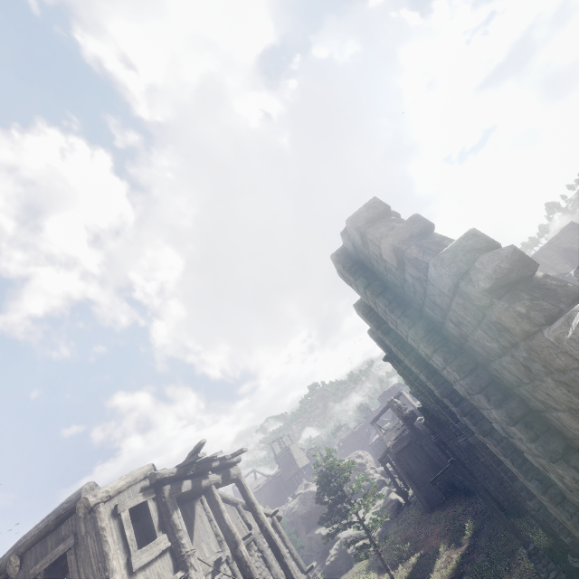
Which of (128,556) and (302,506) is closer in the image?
(128,556)

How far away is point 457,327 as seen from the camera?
4.95 metres

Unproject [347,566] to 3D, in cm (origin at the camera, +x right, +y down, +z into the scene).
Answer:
(525, 2496, 2606)

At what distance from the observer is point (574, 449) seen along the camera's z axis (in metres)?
4.61

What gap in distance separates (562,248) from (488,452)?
27.1 m

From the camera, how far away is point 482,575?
13.0 m

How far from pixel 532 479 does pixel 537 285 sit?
25.4 ft

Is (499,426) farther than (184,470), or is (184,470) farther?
(184,470)

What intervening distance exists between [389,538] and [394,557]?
223 cm

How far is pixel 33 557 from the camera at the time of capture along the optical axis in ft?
23.0

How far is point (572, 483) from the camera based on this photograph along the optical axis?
15.0ft

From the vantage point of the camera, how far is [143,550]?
7.20 m

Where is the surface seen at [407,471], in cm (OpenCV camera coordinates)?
(1073, 1657, 2631)

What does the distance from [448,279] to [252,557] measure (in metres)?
15.5

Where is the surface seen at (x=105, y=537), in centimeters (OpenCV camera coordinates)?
(-428, 577, 672)

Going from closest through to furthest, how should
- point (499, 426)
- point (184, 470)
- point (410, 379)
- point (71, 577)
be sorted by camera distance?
point (499, 426), point (71, 577), point (184, 470), point (410, 379)

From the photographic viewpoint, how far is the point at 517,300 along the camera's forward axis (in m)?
3.20

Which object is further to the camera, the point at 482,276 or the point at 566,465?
the point at 566,465

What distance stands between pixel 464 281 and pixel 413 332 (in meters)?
2.73

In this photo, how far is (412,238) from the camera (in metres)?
4.61

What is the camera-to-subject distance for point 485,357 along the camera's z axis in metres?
4.91

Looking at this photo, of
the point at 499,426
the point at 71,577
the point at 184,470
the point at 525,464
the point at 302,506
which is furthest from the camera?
the point at 302,506

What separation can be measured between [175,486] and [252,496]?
434 centimetres
